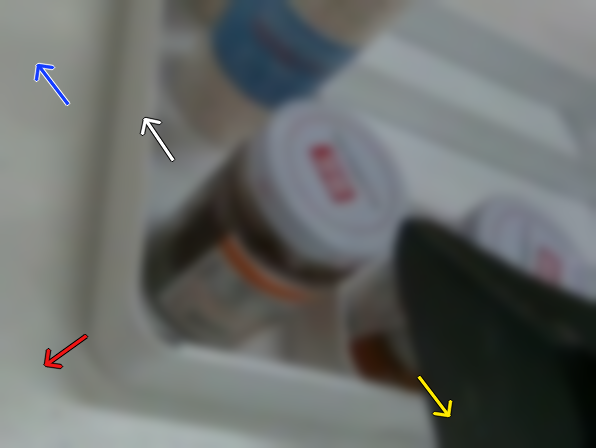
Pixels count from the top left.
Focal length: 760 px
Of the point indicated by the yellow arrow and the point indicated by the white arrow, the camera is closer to the point indicated by the yellow arrow.
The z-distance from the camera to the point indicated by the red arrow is 0.273 m.
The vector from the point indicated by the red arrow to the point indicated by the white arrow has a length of 0.101 m.
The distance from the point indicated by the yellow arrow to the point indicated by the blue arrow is 0.265 m.
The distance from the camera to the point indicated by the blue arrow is 0.328 m.
